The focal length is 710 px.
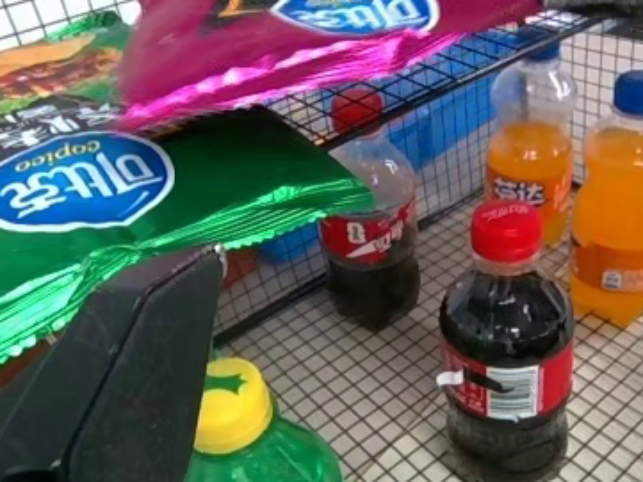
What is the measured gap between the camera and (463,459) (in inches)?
12.93

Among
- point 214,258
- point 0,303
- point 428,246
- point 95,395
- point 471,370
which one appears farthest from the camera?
point 428,246

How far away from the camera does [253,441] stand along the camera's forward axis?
0.726ft

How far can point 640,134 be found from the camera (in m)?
0.358

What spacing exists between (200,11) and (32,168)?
0.222 feet

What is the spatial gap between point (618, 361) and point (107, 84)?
12.15 inches

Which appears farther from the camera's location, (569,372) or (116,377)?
(569,372)

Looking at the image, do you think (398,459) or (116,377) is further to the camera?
(398,459)

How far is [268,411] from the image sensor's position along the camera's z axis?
0.225m

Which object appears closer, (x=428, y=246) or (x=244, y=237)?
(x=244, y=237)

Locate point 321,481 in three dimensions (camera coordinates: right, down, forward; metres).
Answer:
(0.000, 0.082, 0.241)

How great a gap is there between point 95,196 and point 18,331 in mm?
44

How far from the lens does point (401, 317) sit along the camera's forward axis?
1.466 feet

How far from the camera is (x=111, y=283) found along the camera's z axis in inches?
3.30

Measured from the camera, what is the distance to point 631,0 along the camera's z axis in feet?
0.580

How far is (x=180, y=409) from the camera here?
87 mm

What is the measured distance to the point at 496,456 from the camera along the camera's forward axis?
0.313 metres

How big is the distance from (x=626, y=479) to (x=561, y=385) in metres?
0.085

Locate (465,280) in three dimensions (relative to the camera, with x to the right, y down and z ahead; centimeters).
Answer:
(6.2, 1.7, 29.6)

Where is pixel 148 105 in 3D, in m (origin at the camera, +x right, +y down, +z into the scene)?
(-0.043, -0.034, 0.183)

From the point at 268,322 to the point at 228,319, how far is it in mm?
27

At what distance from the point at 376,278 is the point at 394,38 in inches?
9.70

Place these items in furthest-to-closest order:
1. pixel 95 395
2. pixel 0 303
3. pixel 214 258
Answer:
pixel 0 303 > pixel 214 258 > pixel 95 395
